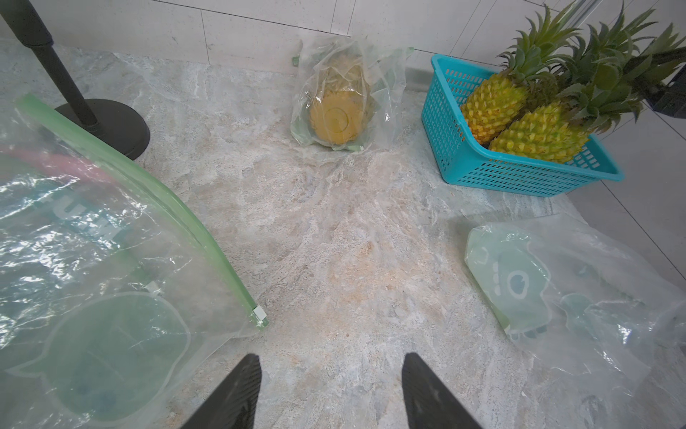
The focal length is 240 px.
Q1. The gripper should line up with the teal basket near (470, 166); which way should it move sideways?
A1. right

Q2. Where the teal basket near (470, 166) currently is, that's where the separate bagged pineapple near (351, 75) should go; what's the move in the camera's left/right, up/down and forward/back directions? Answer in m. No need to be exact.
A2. 0.21 right, 0.10 down, 0.07 forward

